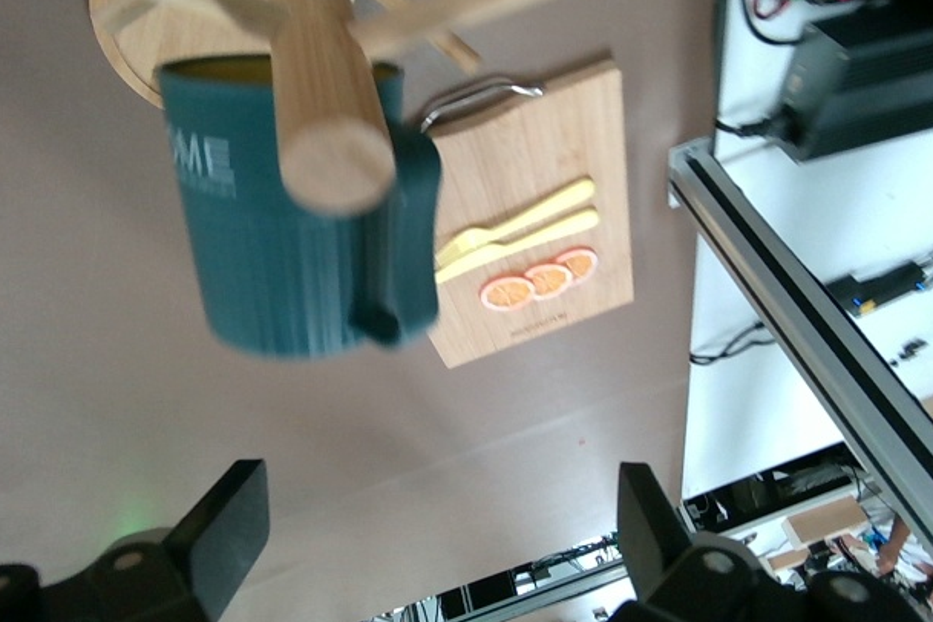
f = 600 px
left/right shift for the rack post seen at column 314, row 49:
Left by 2.8 centimeters
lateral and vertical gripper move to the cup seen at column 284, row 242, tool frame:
Left by 4.4 centimeters; up by 7.0 centimeters
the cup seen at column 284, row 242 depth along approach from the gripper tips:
0.7 centimeters
